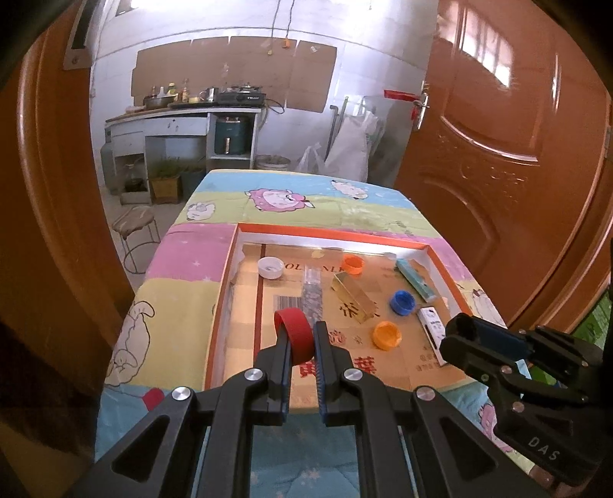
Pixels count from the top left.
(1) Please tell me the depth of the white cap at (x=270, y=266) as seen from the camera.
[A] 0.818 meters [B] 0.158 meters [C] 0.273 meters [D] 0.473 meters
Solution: [C]
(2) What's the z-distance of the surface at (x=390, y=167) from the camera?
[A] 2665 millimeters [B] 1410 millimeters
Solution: [B]
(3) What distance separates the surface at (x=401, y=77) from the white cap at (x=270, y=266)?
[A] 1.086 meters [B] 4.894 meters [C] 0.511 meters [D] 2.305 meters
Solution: [D]
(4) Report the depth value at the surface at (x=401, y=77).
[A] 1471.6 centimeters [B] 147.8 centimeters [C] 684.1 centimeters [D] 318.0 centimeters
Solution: [B]
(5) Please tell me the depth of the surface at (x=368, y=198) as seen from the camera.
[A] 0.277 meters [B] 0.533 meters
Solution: [B]
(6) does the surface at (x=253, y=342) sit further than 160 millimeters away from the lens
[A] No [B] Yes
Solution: [B]
